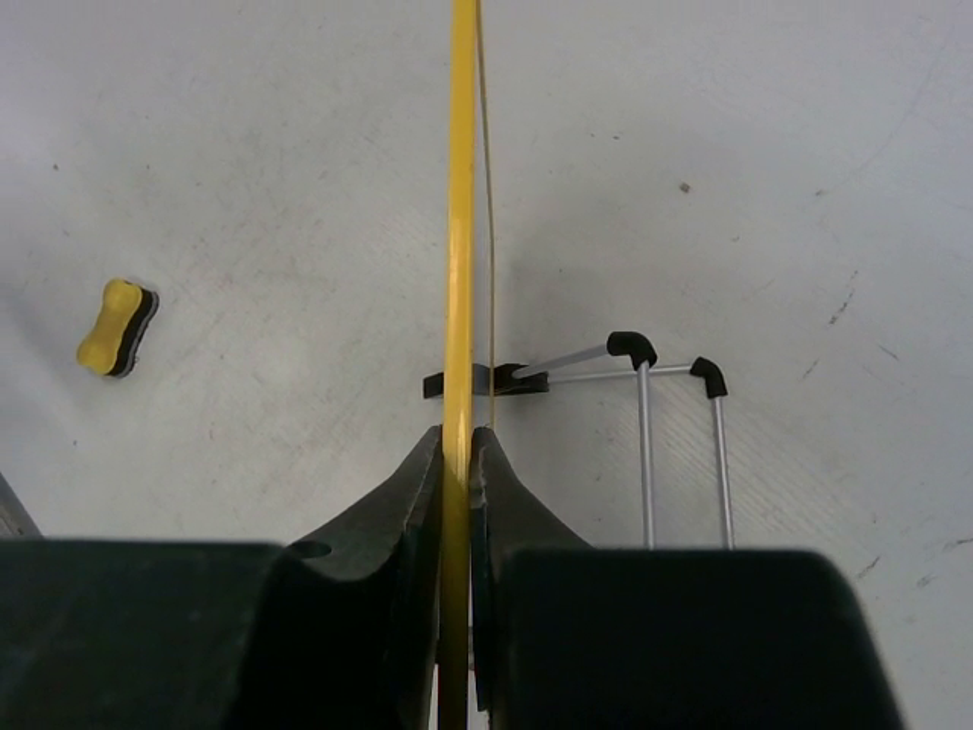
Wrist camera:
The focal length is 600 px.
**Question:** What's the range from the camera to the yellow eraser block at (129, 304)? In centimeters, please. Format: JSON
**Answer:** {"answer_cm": 44.3}

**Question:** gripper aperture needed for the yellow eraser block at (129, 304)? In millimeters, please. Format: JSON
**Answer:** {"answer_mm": 35}

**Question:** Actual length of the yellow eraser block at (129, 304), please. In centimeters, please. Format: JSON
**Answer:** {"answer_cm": 7.1}

